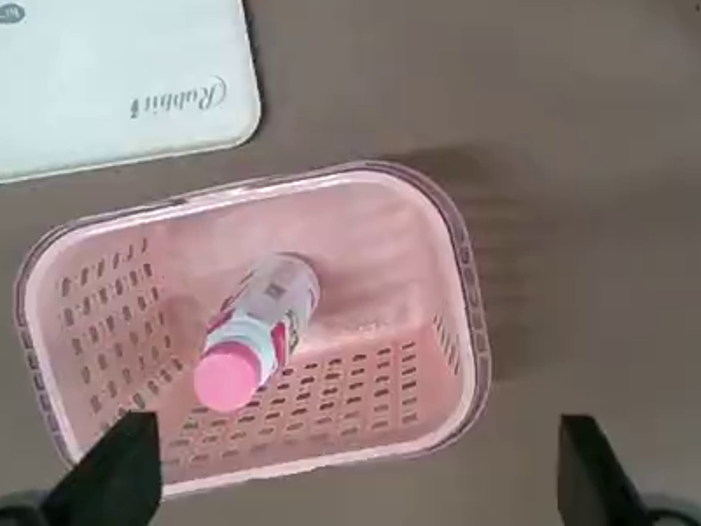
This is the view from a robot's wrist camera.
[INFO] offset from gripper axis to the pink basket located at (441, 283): Right: 3.1 cm, down: 3.9 cm.
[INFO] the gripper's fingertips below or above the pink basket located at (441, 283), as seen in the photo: Below.
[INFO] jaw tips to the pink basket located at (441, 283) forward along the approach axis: 29.4 cm.
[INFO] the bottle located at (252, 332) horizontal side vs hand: Left.
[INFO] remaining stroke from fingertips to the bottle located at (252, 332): 27.0 cm.
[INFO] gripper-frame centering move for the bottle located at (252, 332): Left: 9.0 cm, down: 6.6 cm.
